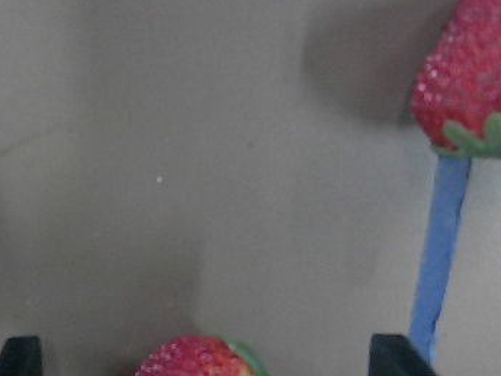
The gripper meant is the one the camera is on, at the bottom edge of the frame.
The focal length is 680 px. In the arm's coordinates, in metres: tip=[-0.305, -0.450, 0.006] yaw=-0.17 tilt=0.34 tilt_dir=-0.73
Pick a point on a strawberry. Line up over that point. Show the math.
Strawberry: pixel (495, 83)
Going straight down, the gripper lands at: (205, 365)
Offset right in the image ≈ 0.055 m
Offset up in the image ≈ 0.065 m
Image right, in the arm's axes = (cos(yaw), sin(yaw)) = (cos(-0.17), sin(-0.17)) = (0.986, -0.169)
Image up, in the arm's axes = (-sin(yaw), cos(yaw)) = (0.169, 0.986)
Move = offset right × image right + offset up × image up = 0.055 × (0.986, -0.169) + 0.065 × (0.169, 0.986) = (0.065, 0.055) m
New position = tip + move = (-0.305, -0.450) + (0.065, 0.055) = (-0.240, -0.395) m
Length of the move = √(0.065² + 0.055²) = 0.085 m
Lined up before the move (within 0.02 m)? 0.085 ≥ 0.02, so no
